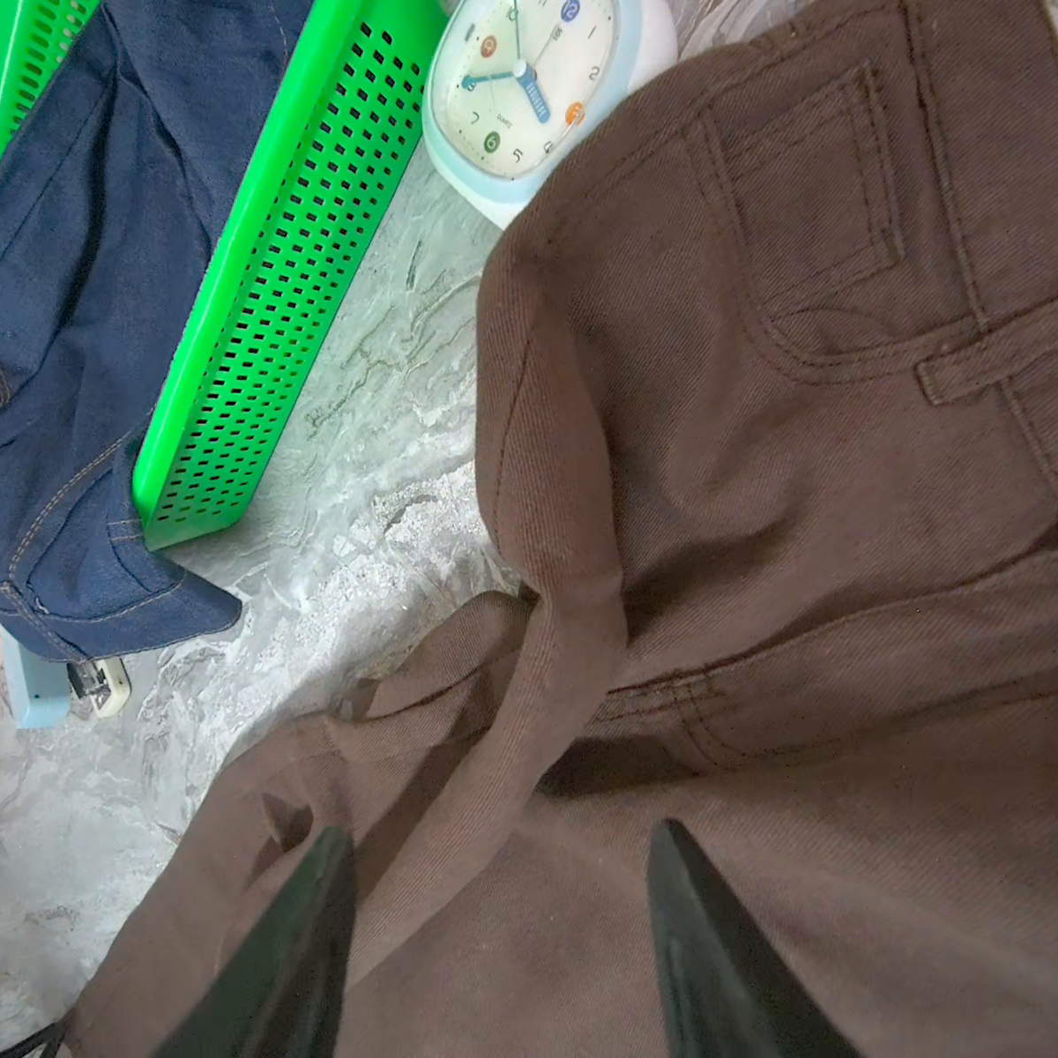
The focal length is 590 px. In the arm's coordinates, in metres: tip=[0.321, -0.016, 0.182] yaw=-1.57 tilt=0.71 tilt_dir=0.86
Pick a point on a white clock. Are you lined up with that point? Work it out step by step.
White clock: at (540, 63)
Going straight down, the gripper lands at: (710, 652)
Offset right in the picture ≈ -0.062 m
Offset up in the picture ≈ 0.215 m
Picture right, in the arm's axes = (cos(yaw), sin(yaw)) = (cos(-1.57), sin(-1.57)) = (0.001, -1.000)
Picture up, in the arm's axes = (-sin(yaw), cos(yaw)) = (1.000, 0.001)
Move = offset right × picture right + offset up × picture up = -0.062 × (0.001, -1.000) + 0.215 × (1.000, 0.001) = (0.215, 0.062) m
Goal = tip + move = (0.321, -0.016) + (0.215, 0.062) = (0.536, 0.046) m
Length of the move = √(0.215² + 0.062²) = 0.224 m
Lined up (within 0.02 m)? 0.224 ≥ 0.02, so no
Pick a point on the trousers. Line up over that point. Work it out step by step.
Trousers: at (945, 619)
Going straight down, the gripper lands at: (710, 652)
Offset right in the picture ≈ 0.070 m
Offset up in the picture ≈ 0.019 m
Picture right, in the arm's axes = (cos(yaw), sin(yaw)) = (cos(-1.57), sin(-1.57)) = (0.001, -1.000)
Picture up, in the arm's axes = (-sin(yaw), cos(yaw)) = (1.000, 0.001)
Move = offset right × picture right + offset up × picture up = 0.070 × (0.001, -1.000) + 0.019 × (1.000, 0.001) = (0.019, -0.070) m
Goal = tip + move = (0.321, -0.016) + (0.019, -0.070) = (0.340, -0.086) m
Length of the move = √(0.019² + (-0.070)²) = 0.073 m
Lined up before the move (within 0.02 m)? 0.073 ≥ 0.02, so no
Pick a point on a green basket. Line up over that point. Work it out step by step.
Green basket: at (339, 137)
Going straight down, the gripper lands at: (710, 652)
Offset right in the picture ≈ -0.142 m
Offset up in the picture ≈ 0.198 m
Picture right, in the arm's axes = (cos(yaw), sin(yaw)) = (cos(-1.57), sin(-1.57)) = (0.001, -1.000)
Picture up, in the arm's axes = (-sin(yaw), cos(yaw)) = (1.000, 0.001)
Move = offset right × picture right + offset up × picture up = -0.142 × (0.001, -1.000) + 0.198 × (1.000, 0.001) = (0.198, 0.142) m
Goal = tip + move = (0.321, -0.016) + (0.198, 0.142) = (0.519, 0.126) m
Length of the move = √(0.198² + 0.142²) = 0.244 m
Lined up before the move (within 0.02 m)? 0.244 ≥ 0.02, so no
